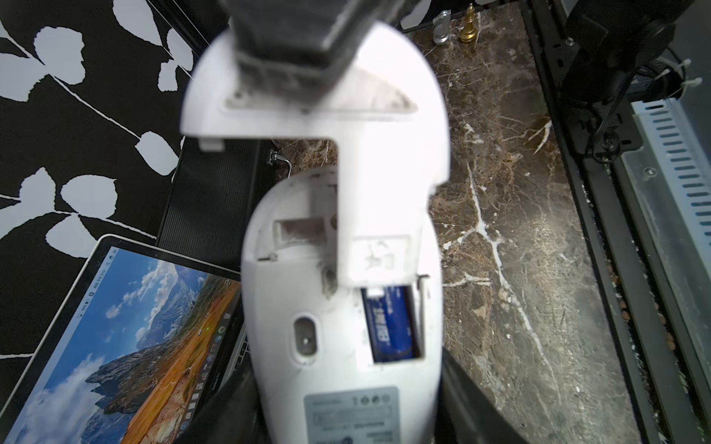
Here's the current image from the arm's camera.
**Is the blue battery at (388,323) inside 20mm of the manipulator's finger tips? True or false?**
false

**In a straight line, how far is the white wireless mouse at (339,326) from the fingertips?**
It's 34mm.

